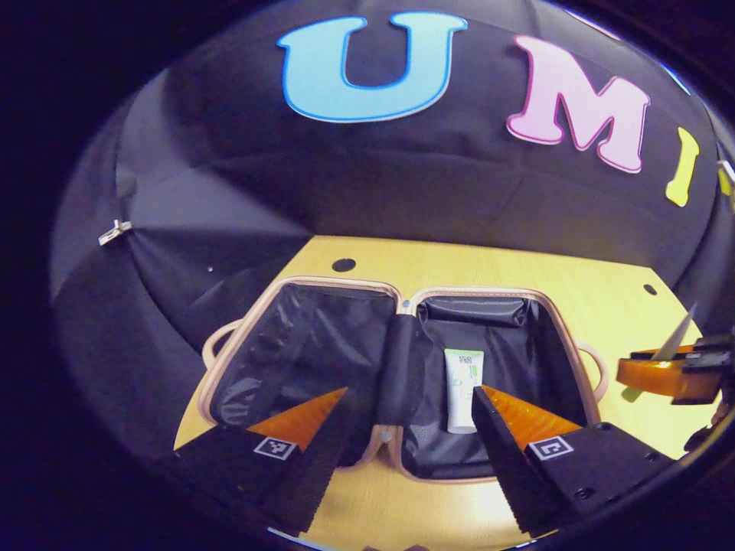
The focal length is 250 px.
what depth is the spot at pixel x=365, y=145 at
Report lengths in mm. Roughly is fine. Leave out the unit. 386
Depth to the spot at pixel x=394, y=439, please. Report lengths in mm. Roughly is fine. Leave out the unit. 190
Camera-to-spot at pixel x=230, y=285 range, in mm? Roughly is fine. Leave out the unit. 598
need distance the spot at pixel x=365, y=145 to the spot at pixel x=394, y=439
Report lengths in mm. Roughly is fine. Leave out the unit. 491
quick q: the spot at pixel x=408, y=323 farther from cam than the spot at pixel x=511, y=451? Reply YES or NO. YES.
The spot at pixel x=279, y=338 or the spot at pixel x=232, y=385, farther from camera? spot at pixel x=279, y=338
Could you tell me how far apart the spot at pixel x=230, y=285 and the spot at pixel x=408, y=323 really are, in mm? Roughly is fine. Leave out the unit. 521
